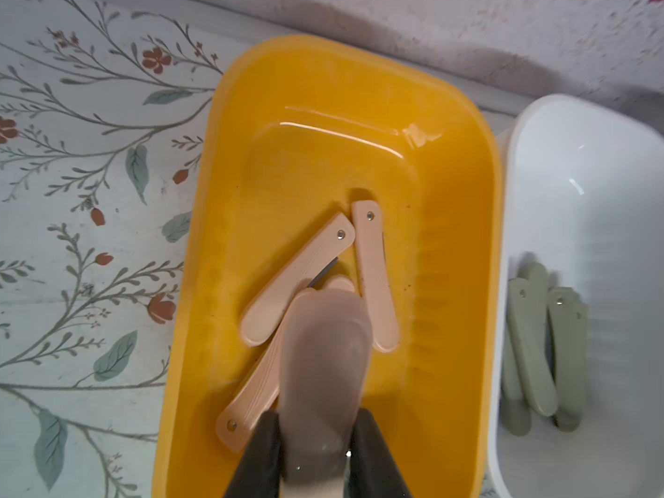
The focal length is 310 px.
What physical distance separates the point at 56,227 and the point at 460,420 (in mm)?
254

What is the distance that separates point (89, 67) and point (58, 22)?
28 millimetres

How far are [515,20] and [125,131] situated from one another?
275 millimetres

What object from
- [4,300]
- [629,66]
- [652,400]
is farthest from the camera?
[629,66]

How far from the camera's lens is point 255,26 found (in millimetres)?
209

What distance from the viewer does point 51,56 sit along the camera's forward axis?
0.176 metres

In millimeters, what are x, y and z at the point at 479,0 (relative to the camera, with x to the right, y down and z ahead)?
(101, -160, 220)

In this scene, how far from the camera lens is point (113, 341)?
17.7 centimetres

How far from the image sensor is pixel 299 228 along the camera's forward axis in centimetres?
20.1

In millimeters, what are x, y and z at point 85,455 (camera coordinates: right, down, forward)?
(-137, 108, 170)

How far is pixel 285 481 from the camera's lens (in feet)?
0.253

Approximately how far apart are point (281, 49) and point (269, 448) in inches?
6.45

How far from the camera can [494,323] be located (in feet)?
0.592

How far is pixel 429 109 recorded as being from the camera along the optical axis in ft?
0.635

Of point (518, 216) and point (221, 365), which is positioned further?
point (518, 216)

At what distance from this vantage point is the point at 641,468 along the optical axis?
0.226 meters

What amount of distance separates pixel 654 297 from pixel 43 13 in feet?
1.502

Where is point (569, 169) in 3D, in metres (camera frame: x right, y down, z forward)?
(0.190, -0.060, 0.257)

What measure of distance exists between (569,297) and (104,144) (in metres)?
0.336

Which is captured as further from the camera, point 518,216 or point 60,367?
point 518,216

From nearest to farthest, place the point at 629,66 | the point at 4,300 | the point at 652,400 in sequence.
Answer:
the point at 4,300
the point at 652,400
the point at 629,66

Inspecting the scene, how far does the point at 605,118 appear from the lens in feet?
0.731
